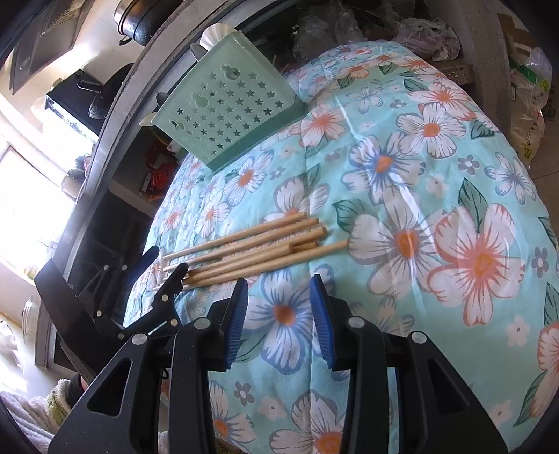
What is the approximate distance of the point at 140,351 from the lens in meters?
0.06

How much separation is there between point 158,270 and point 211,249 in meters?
0.12

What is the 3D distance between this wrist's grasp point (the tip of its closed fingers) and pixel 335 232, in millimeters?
52

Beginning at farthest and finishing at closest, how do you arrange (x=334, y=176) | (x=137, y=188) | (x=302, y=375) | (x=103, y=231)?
(x=103, y=231) > (x=137, y=188) > (x=334, y=176) > (x=302, y=375)

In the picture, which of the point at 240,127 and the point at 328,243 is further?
the point at 240,127

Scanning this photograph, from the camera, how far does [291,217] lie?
16.0cm

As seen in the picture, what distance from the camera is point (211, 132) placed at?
0.27 meters

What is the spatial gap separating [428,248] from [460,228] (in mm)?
25

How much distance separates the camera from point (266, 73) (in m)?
0.20

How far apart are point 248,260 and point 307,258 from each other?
53mm

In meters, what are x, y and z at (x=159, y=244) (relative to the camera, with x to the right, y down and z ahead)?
(-0.196, 0.023, 0.320)

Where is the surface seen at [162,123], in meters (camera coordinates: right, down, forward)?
(-0.168, -0.158, 0.255)

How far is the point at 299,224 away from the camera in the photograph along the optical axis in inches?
6.00

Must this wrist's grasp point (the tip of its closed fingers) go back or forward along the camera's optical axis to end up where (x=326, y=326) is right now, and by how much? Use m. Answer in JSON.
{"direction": "back", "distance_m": 0.050}

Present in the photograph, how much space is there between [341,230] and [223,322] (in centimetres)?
9.1

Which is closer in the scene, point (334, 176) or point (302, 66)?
point (334, 176)

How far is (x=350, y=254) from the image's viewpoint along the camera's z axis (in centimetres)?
12.4

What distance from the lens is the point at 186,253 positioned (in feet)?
0.81

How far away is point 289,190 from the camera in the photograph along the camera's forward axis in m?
0.18

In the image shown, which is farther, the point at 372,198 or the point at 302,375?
the point at 372,198

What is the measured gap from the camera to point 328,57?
1.012 feet

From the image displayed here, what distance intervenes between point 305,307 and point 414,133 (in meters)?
0.16

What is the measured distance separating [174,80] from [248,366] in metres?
0.57

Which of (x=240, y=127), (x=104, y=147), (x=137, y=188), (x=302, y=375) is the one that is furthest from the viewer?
(x=137, y=188)

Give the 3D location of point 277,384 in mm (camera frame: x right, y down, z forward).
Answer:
(1, 91, 103)

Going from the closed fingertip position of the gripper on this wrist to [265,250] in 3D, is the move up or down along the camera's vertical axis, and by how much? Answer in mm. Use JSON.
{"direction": "up", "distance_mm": 22}

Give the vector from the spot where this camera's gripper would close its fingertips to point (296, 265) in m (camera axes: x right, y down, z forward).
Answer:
(0.012, -0.014, 0.012)
